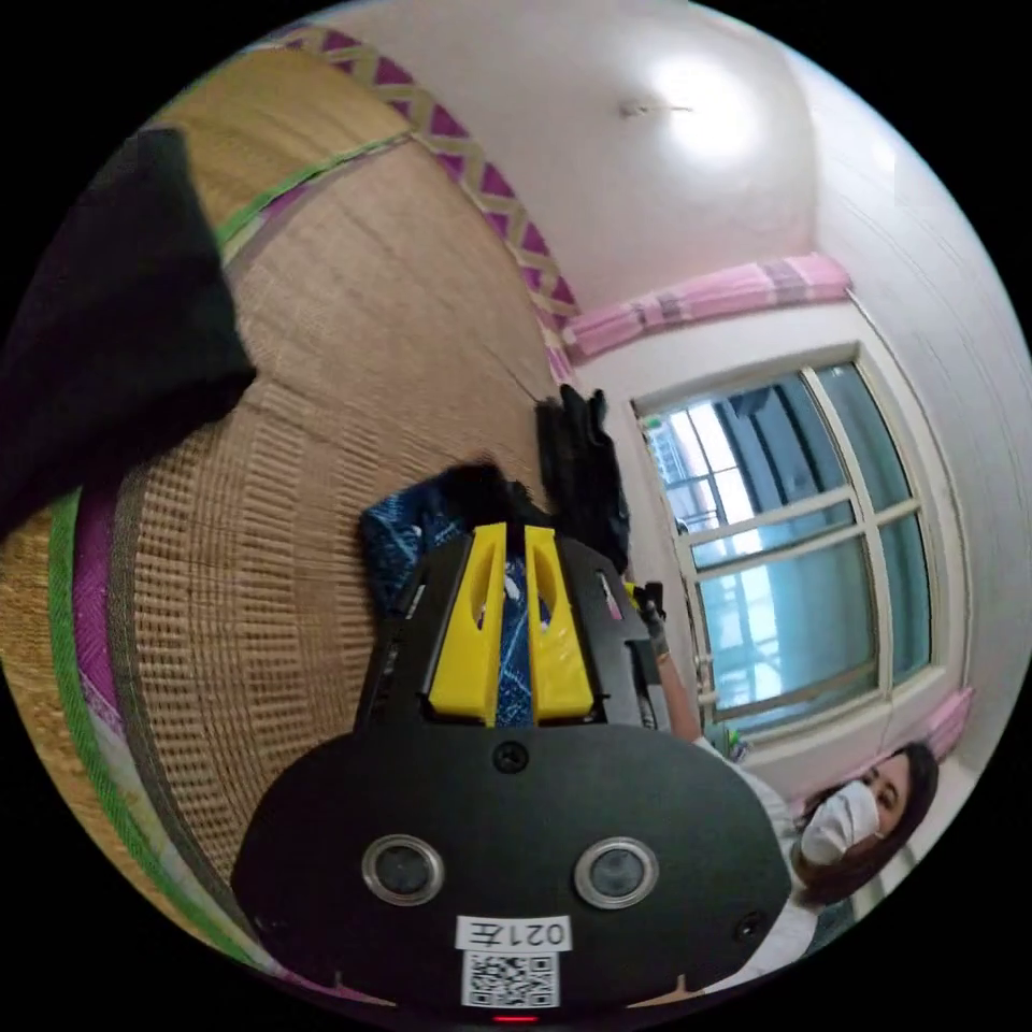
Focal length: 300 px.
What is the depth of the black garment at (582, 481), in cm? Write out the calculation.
Real size ≈ 15.7 cm
Edges: (546, 489), (619, 474)
Size in pixels = √((619 - 546)² + (489 - 474)²) = 75 px
Distance from the camera = focal length × real size / size in pixels = 300 × 15.7 / 75 = 62.8 cm
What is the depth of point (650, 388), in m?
1.614
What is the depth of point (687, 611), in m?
1.369
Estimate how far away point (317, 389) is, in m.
0.213
